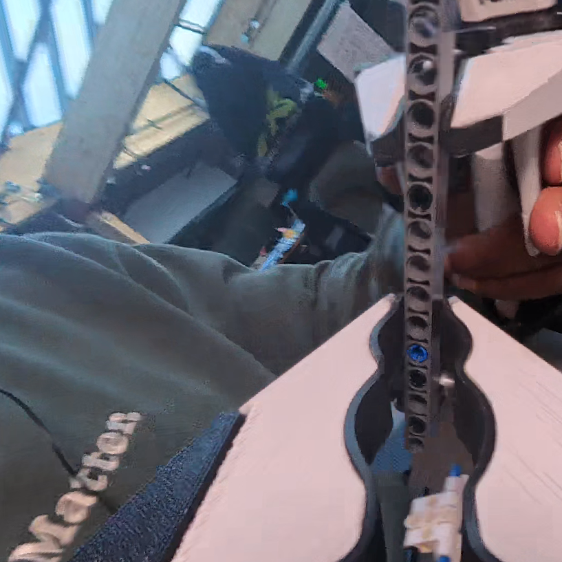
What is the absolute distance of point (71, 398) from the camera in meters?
0.307

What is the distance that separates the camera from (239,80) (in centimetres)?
169.1

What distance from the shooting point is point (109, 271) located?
40.3 centimetres

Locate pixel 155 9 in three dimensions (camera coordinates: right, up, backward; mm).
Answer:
(-950, 2279, -5710)

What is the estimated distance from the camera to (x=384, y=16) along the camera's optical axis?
13.189 ft

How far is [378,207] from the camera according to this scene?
6.155 ft

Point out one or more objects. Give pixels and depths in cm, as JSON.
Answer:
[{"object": "blue pin", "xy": [416, 352], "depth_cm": 12.6}]

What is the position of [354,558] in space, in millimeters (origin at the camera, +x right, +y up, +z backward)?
(9, -35, -66)

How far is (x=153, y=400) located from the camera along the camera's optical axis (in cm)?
32.2

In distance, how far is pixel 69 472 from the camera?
27.1cm

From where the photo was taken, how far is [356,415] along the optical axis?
9.2cm
